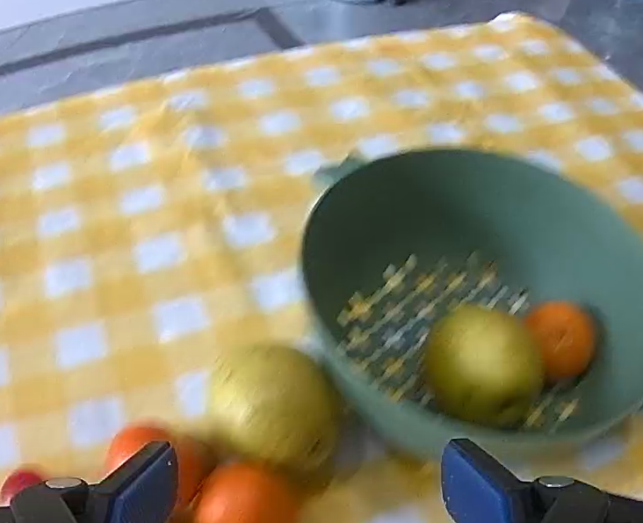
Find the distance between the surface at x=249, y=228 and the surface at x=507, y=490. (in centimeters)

About 34.8 centimeters.

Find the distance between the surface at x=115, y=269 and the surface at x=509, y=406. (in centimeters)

About 25.6 centimeters.

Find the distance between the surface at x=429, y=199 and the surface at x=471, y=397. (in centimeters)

About 13.8 centimeters.

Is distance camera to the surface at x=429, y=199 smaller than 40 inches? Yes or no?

Yes.

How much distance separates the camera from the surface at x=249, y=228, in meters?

Close to 0.438 meters.

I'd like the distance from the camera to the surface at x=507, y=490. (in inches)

4.2 inches from the camera.

